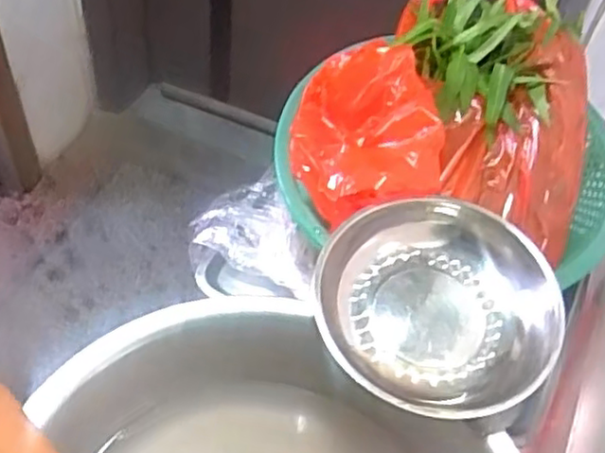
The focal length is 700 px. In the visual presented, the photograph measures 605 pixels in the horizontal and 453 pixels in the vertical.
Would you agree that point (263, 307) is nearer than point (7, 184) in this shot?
Yes

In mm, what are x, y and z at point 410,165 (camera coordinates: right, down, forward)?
(99, -56, 668)

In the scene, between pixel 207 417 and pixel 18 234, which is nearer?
pixel 207 417

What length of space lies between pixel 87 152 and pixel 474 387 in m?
1.369

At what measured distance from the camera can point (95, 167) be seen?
1.643 meters

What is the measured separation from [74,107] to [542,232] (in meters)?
1.310

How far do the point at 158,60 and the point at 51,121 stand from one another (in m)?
0.317

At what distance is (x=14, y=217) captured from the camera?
1494mm

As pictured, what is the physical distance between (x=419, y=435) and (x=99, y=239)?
1022 millimetres

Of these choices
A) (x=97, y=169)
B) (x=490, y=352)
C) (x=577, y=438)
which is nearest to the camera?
(x=490, y=352)

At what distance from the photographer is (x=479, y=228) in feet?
2.122

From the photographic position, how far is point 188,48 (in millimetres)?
1726

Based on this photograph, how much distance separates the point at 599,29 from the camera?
993mm

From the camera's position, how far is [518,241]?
63.7cm

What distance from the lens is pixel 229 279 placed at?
31.28 inches

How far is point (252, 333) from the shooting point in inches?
26.11

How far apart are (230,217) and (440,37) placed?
0.305m

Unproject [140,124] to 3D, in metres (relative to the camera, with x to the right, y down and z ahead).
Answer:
(-0.416, -0.262, 1.779)

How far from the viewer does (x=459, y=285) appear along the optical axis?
2.151 feet

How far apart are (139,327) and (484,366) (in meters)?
0.301

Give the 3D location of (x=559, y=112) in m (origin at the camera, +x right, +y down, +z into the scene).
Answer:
(0.252, -0.113, 0.726)

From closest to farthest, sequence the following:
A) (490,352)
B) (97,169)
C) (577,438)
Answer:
(490,352) → (577,438) → (97,169)

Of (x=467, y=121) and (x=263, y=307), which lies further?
(x=467, y=121)
